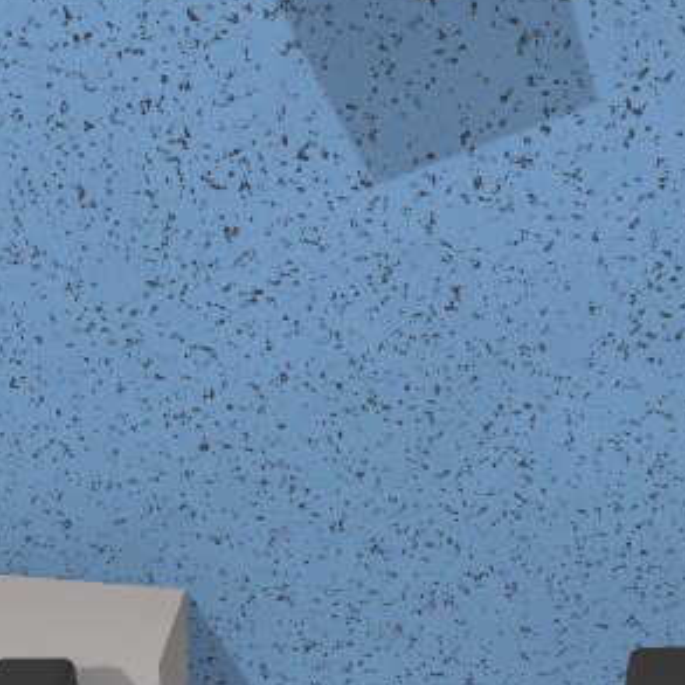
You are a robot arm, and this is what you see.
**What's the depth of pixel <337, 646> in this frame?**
6.6 inches.

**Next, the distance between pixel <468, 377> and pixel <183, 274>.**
1.8 inches.

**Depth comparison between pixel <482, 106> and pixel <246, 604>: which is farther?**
Pixel <246, 604>.

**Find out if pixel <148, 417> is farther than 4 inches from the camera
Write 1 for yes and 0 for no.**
1

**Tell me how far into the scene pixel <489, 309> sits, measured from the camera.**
5.6 inches.

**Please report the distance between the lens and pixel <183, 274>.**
5.7 inches.

